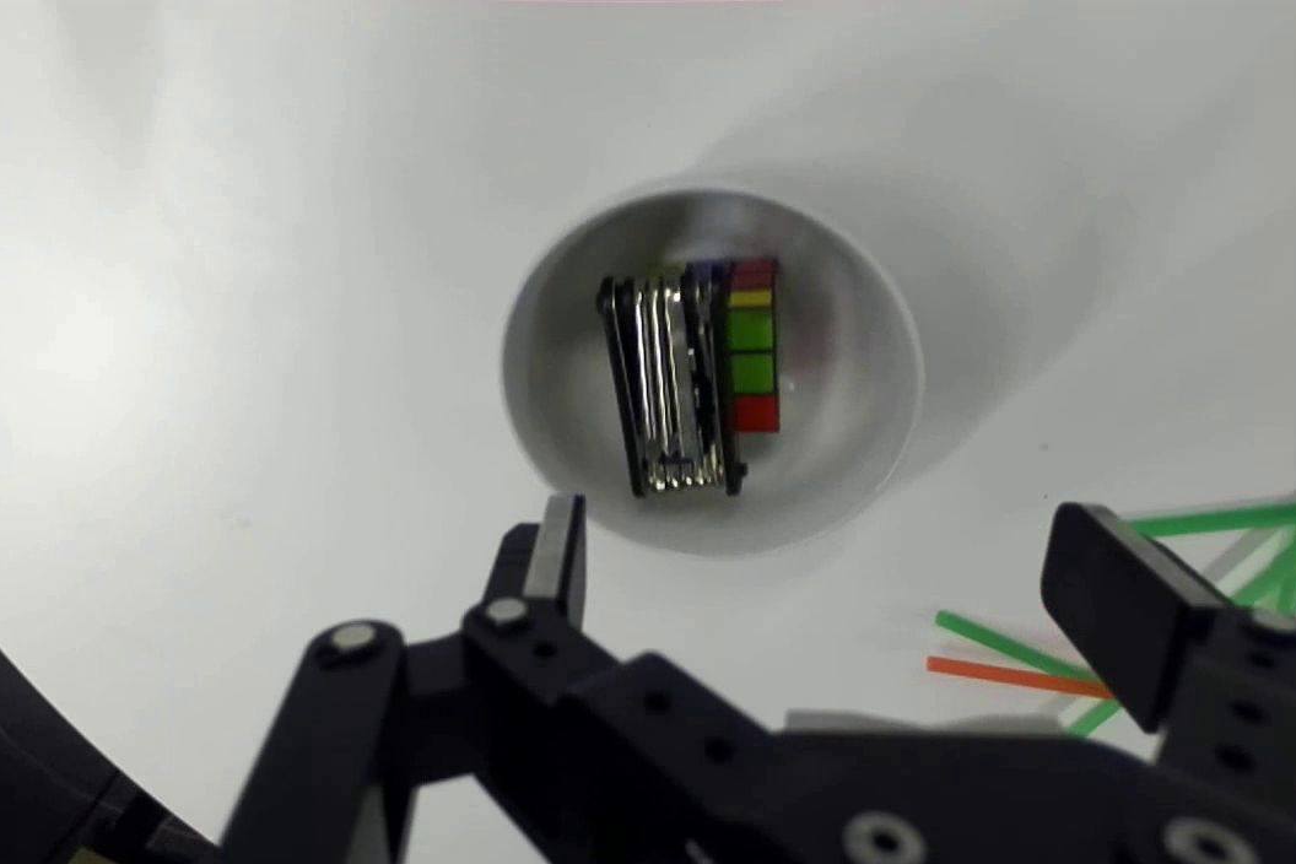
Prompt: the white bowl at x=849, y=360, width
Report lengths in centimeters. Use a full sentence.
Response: Side to side, the width of the white bowl at x=849, y=360 is about 15.3 centimeters.

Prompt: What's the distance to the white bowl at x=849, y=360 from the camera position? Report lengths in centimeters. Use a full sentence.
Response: The estimated depth of the white bowl at x=849, y=360 from the camera is 35.3 centimeters.

